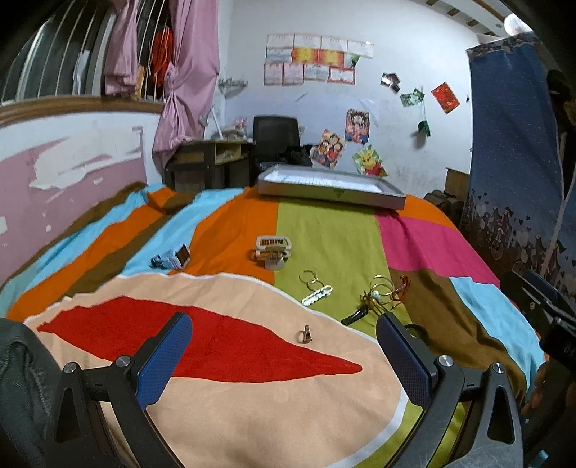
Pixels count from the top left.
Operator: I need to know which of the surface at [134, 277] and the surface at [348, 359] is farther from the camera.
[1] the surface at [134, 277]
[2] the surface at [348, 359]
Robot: [1] the surface at [134, 277]
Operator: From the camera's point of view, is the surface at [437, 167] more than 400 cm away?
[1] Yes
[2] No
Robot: [2] No
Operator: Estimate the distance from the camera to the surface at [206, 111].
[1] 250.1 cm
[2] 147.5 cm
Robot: [2] 147.5 cm
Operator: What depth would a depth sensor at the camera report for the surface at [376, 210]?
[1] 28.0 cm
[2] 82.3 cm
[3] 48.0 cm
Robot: [3] 48.0 cm
